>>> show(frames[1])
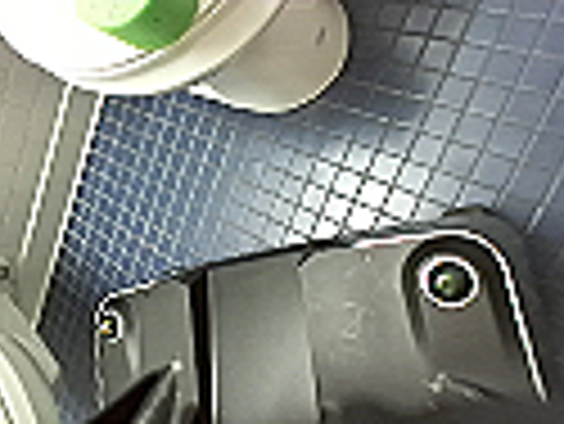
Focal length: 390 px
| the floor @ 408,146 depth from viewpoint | 0.743 m |
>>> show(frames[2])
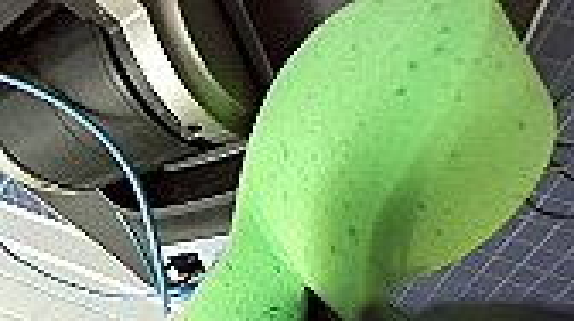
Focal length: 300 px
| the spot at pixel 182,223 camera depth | 0.303 m |
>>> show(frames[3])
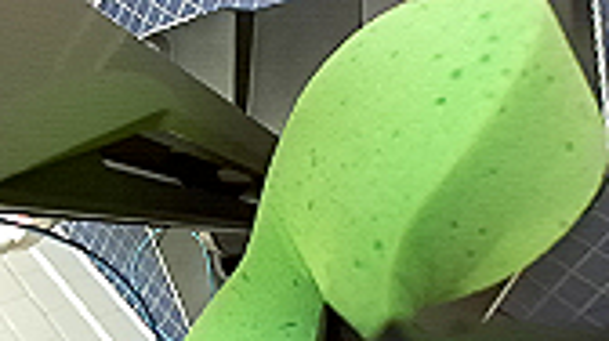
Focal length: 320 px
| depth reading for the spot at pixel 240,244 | 0.372 m |
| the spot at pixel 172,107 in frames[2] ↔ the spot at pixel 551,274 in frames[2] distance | 0.797 m |
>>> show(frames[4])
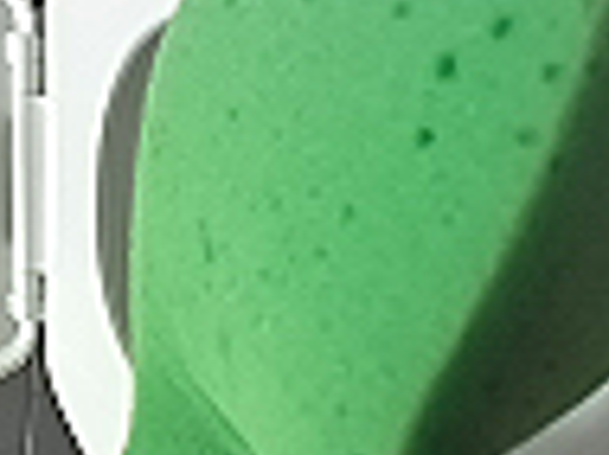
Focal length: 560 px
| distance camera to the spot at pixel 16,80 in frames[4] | 0.378 m |
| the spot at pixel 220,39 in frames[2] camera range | 0.167 m |
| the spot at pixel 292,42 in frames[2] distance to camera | 0.202 m |
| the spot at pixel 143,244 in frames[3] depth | 0.935 m |
